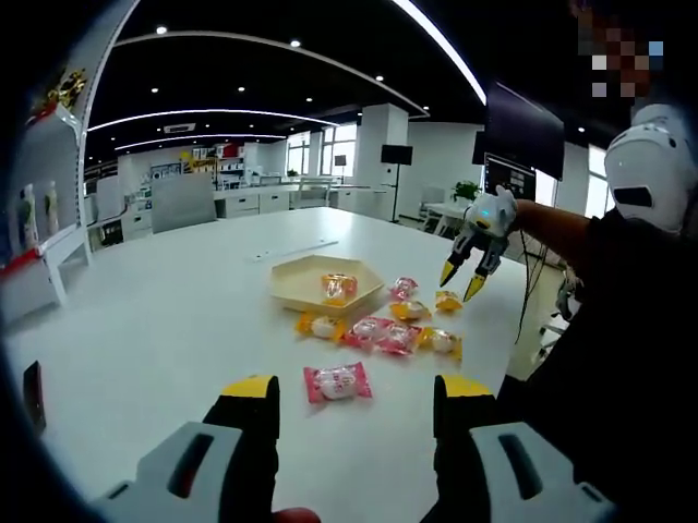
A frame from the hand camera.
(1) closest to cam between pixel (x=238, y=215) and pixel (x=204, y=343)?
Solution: pixel (x=204, y=343)
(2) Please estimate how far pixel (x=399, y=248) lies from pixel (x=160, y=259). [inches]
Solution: 29.7
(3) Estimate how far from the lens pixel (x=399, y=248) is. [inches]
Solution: 28.6
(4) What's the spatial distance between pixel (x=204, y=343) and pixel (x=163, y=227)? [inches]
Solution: 49.3
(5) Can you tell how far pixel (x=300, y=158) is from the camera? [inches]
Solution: 228.7
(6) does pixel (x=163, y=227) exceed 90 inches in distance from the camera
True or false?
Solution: False
